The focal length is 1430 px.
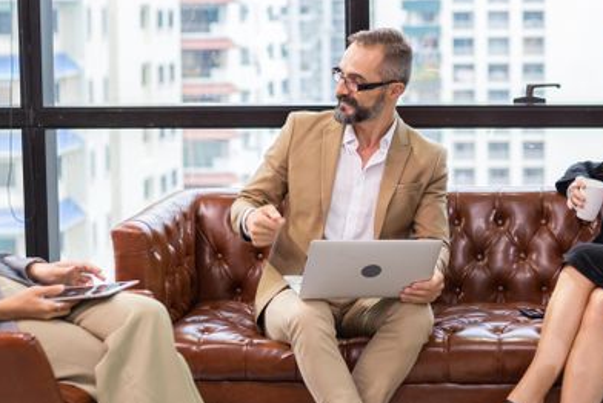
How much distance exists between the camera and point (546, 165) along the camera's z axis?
5528 millimetres

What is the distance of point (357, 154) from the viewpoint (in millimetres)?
4650

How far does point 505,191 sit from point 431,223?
557 millimetres

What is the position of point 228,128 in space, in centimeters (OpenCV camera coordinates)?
(-29, -29, 562)

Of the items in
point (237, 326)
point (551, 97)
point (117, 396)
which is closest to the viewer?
point (117, 396)

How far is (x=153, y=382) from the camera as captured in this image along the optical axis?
383cm

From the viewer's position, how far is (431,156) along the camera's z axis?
464 cm

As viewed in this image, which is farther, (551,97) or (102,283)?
(551,97)

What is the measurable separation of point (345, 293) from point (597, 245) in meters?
0.78

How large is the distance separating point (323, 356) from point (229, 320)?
1.99ft

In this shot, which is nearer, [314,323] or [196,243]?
[314,323]

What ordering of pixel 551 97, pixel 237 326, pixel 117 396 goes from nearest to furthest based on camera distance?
pixel 117 396, pixel 237 326, pixel 551 97

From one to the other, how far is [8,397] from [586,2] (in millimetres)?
2795

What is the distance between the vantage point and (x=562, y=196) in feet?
16.3

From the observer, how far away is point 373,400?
4.20 m

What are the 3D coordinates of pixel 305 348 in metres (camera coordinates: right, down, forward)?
(0.01, 0.43, 4.19)

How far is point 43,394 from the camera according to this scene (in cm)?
376

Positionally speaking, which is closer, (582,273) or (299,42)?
(582,273)

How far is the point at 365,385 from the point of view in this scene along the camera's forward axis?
4212mm

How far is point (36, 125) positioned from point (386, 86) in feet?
5.84

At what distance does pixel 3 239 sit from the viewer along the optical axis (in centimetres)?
591

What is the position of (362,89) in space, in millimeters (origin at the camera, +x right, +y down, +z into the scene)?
(192, -352, 4524)

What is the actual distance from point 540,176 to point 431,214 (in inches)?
42.4
